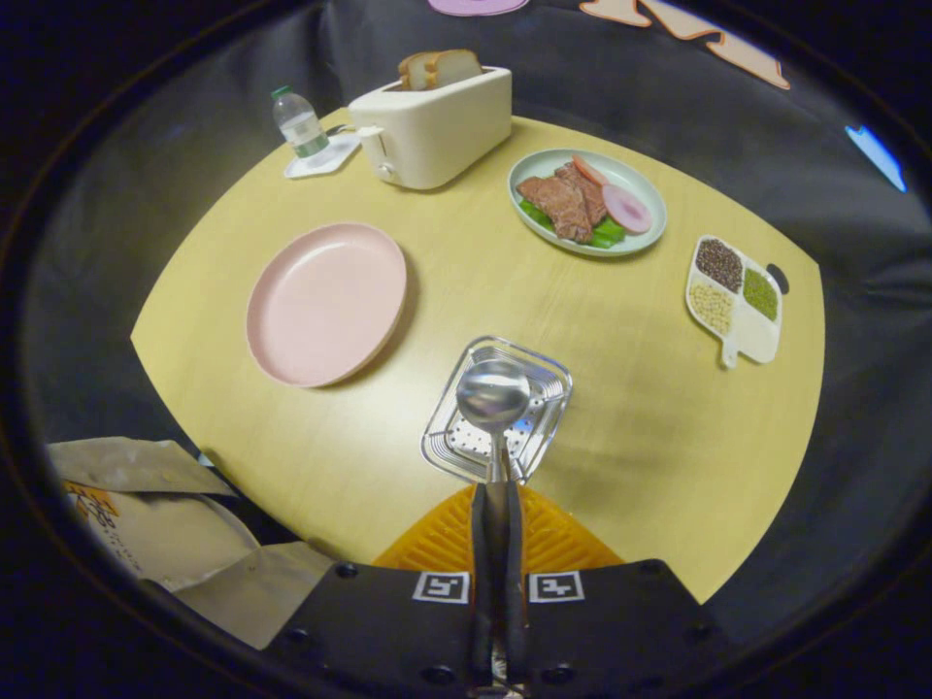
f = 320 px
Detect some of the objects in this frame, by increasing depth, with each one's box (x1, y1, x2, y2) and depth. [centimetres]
- white divided tray: [420, 336, 573, 483]; 28.8 cm
- white divided tray: [684, 235, 783, 369]; 29.0 cm
- meat slice: [516, 177, 593, 243]; 30.1 cm
- meat slice: [555, 162, 608, 226]; 30.9 cm
- pink plate: [247, 222, 407, 387]; 31.4 cm
- oval plate: [508, 149, 667, 257]; 34.6 cm

